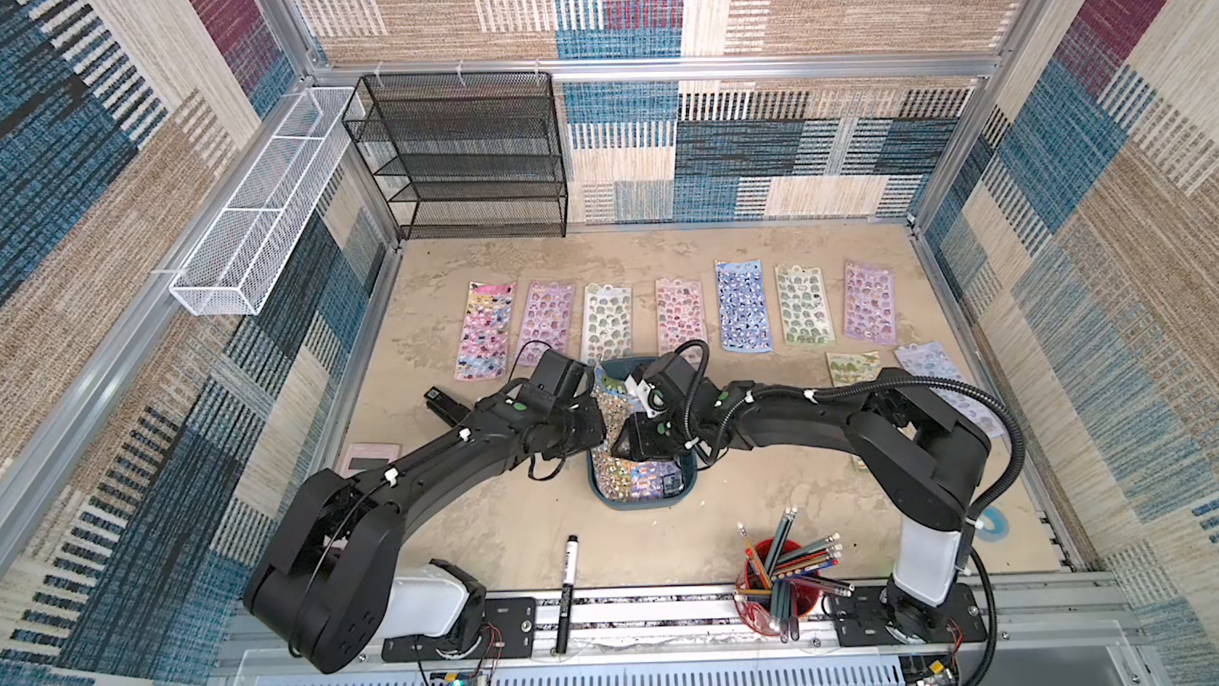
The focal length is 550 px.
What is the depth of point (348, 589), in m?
0.42
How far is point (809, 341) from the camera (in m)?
1.04
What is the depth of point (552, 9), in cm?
88.9
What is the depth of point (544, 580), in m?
0.79
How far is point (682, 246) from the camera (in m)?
1.20
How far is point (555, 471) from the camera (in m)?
0.76
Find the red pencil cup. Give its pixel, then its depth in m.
(778, 584), 0.725 m
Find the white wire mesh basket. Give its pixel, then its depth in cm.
(242, 256), 72.8 cm
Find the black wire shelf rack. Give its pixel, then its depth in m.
(447, 155), 1.121 m
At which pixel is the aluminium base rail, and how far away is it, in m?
(627, 631), 0.757 m
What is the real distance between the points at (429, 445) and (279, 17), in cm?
73.7
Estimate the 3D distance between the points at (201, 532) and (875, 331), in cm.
109.7
